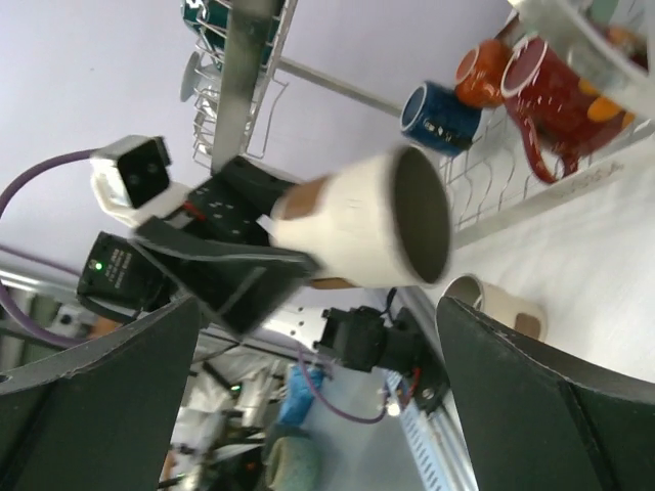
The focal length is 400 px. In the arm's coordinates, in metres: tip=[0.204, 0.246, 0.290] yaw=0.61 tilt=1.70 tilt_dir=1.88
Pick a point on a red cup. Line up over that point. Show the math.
Red cup: at (560, 117)
Going straight down, the gripper lands: right of the image
Error right in the image ≈ 0.098 m (measured in the arm's xy plane; from this camera angle, the point appears left of the landing spot)
Error up in the image ≈ 0.223 m
Image right, in the arm's axes = (cos(yaw), sin(yaw)) = (cos(0.61), sin(0.61)) = (0.820, 0.573)
Image up, in the arm's axes = (-sin(yaw), cos(yaw)) = (-0.573, 0.820)
Move = error right × image right + error up × image up = 0.098 × (0.820, 0.573) + 0.223 × (-0.573, 0.820) = (-0.047, 0.239) m
Goal = tip + move = (0.204, 0.246) + (-0.047, 0.239) = (0.157, 0.485) m
Length of the move = √((-0.047)² + 0.239²) = 0.244 m
Already lined up (within 0.02 m)? 0.244 ≥ 0.02, so no
